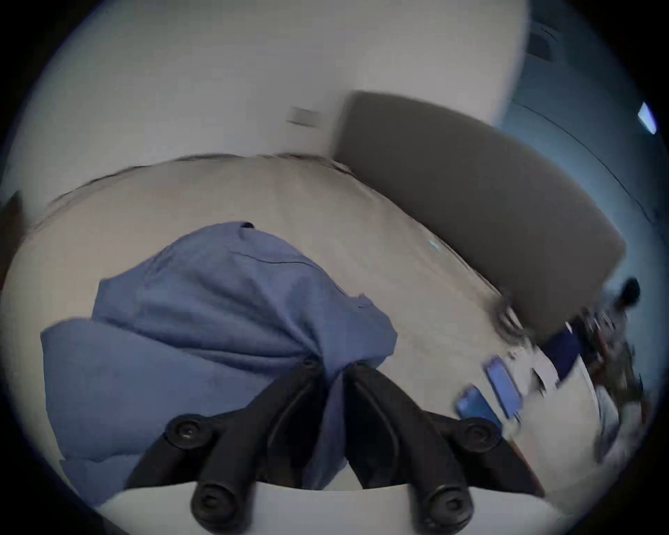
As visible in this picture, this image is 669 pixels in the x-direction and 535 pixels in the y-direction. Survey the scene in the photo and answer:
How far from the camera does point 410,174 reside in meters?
0.719

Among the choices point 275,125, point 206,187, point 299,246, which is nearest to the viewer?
point 299,246

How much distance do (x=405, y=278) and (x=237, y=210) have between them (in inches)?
18.32

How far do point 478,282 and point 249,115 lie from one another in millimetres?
1248

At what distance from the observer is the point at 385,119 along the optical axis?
2.379 ft

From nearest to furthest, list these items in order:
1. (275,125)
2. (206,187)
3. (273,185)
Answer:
1. (206,187)
2. (273,185)
3. (275,125)

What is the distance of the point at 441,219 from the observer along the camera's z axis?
2.172ft

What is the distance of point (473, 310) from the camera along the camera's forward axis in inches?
17.63

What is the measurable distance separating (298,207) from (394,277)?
34.2 cm

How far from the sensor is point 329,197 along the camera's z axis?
2.262 ft

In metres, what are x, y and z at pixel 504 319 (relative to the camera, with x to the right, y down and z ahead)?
(0.461, 0.140, 0.399)

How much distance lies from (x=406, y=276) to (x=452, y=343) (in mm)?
195

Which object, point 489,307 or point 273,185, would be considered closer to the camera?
point 489,307

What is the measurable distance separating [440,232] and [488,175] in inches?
11.13

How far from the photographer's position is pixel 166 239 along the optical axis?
0.330 meters

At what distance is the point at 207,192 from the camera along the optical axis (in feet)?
1.661

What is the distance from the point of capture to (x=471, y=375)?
30.3 cm

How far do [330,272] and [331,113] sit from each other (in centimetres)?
110.3

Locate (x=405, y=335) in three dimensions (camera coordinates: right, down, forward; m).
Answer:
(0.131, 0.124, 0.341)

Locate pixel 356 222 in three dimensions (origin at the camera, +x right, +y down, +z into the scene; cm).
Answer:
(6.8, -14.1, 59.8)

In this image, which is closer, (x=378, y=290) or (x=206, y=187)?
(x=378, y=290)

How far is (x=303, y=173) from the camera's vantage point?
81.3 centimetres

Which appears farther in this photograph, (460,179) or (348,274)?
(460,179)
